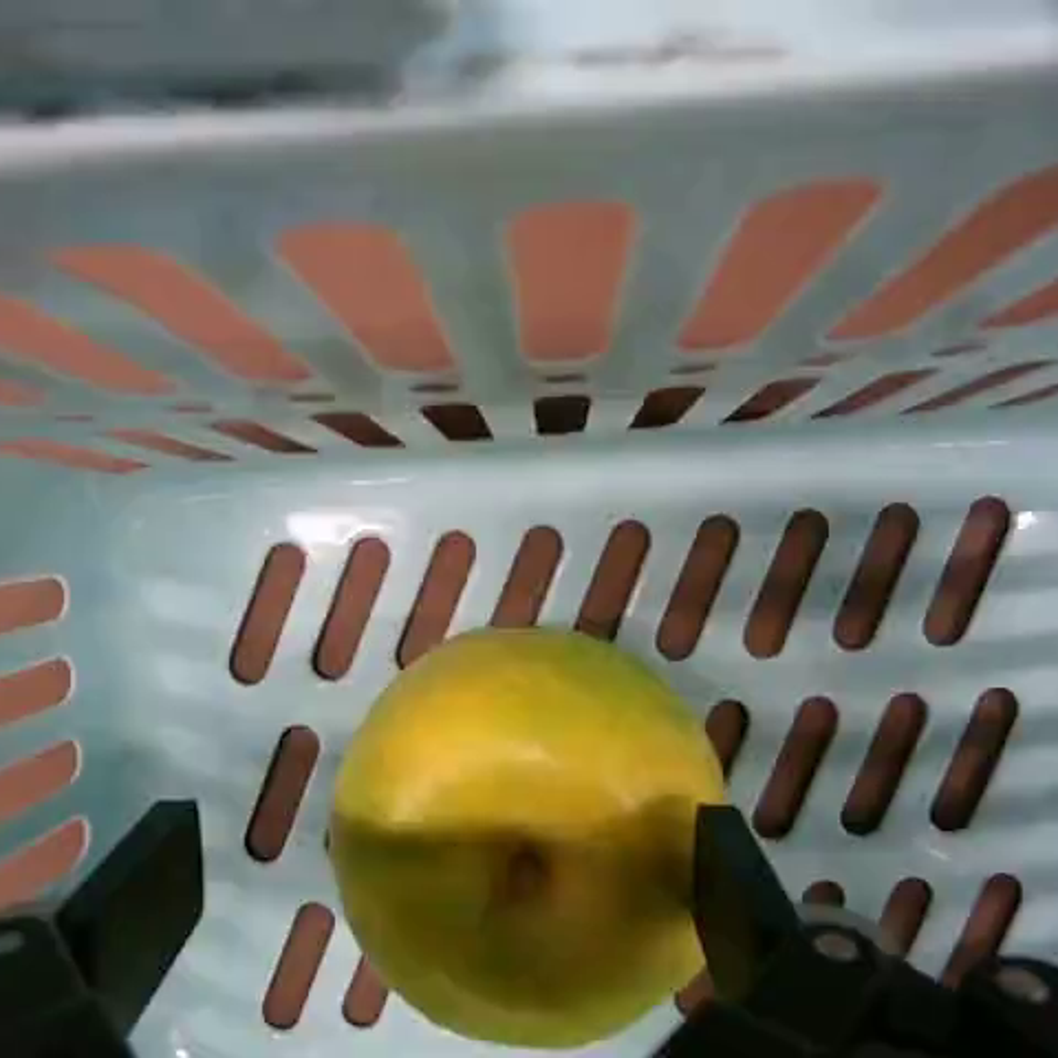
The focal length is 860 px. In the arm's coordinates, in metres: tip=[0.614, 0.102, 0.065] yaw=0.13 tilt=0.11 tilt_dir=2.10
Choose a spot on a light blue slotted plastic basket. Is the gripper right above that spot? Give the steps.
Light blue slotted plastic basket: pixel (113, 358)
Spot straight below the gripper: (452, 818)
Error right in the picture: about -0.034 m
Error up in the picture: about 0.075 m
Picture right, in the arm's axes = (cos(yaw), sin(yaw)) = (cos(0.13), sin(0.13)) = (0.992, 0.130)
Picture up, in the arm's axes = (-sin(yaw), cos(yaw)) = (-0.130, 0.992)
Move = error right * picture right + error up * picture up = -0.034 * (0.992, 0.130) + 0.075 * (-0.130, 0.992) = (-0.043, 0.070) m
New position = tip + move = (0.614, 0.102) + (-0.043, 0.070) = (0.571, 0.172) m
Length of the move = sqrt((-0.043)^2 + 0.070^2) = 0.082 m
Lined up (within 0.02 m)? 0.082 >= 0.02, so no
